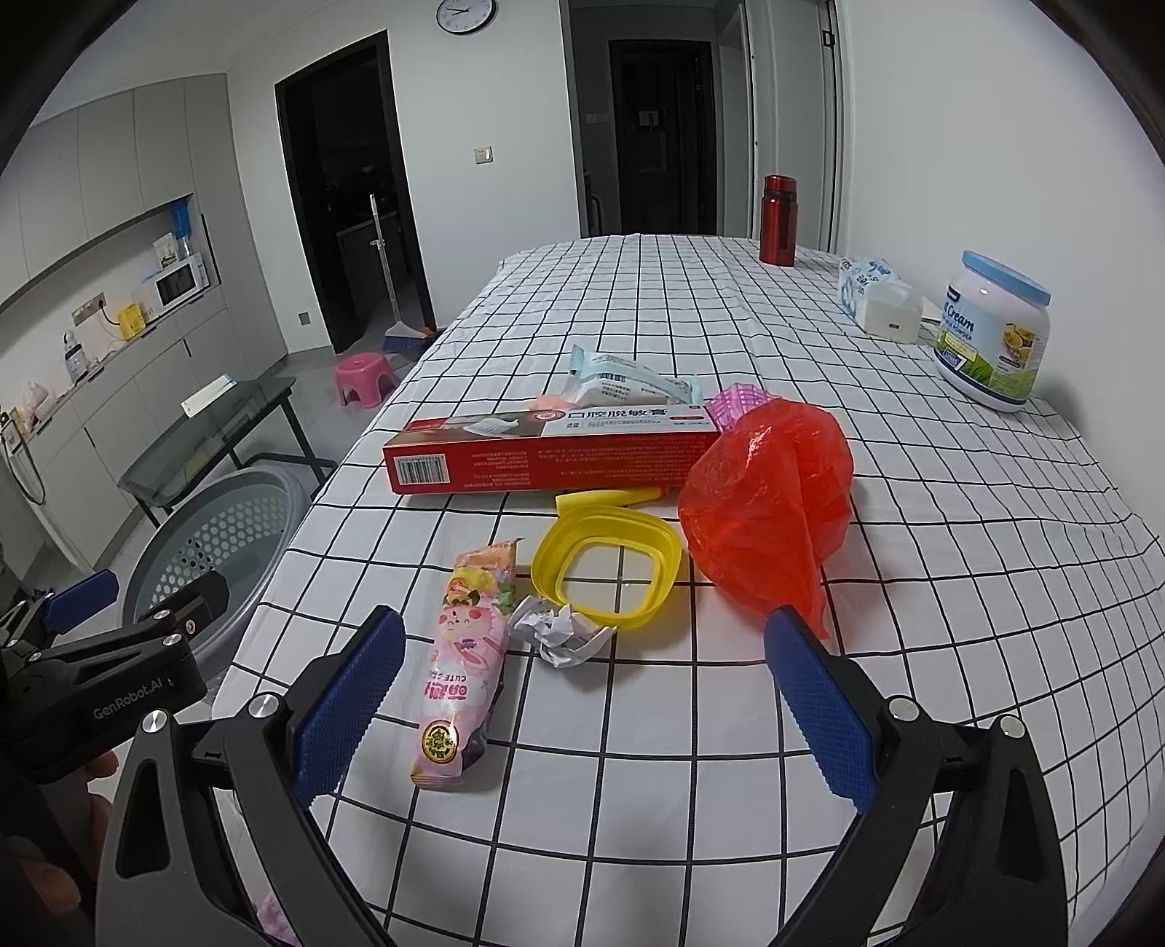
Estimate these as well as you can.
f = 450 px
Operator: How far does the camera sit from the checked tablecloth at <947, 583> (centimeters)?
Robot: I'd estimate 20.5 centimeters.
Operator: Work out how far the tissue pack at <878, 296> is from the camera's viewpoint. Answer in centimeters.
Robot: Approximately 44.1 centimeters.
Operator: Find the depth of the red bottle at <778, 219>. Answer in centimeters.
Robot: Approximately 67.2 centimeters.
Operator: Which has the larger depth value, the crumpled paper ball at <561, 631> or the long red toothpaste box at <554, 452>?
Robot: The more distant is the long red toothpaste box.
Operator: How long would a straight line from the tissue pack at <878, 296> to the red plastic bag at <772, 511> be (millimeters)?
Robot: I'd say 484 millimeters.
